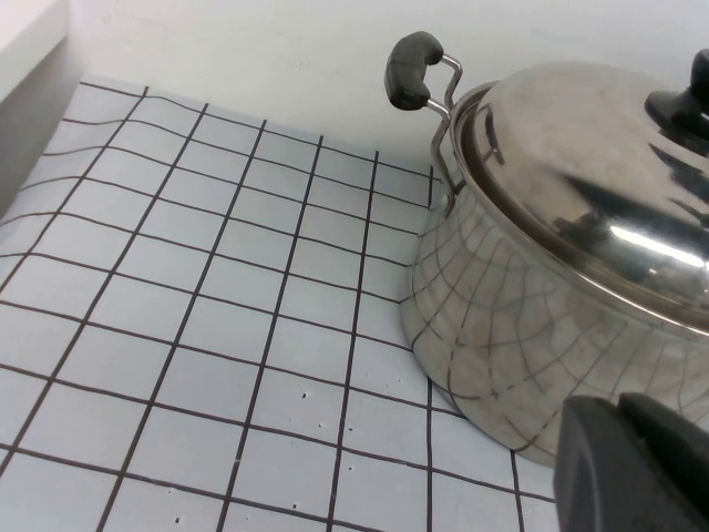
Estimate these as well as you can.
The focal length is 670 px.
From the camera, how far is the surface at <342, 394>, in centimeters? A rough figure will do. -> 41 centimeters
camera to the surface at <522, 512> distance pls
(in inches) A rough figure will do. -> 15 inches
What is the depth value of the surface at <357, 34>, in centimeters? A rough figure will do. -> 54 centimeters
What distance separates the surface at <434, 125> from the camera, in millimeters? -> 589 millimeters
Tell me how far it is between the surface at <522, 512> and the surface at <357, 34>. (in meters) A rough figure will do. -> 0.37 meters
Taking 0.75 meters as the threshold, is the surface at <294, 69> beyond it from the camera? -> no
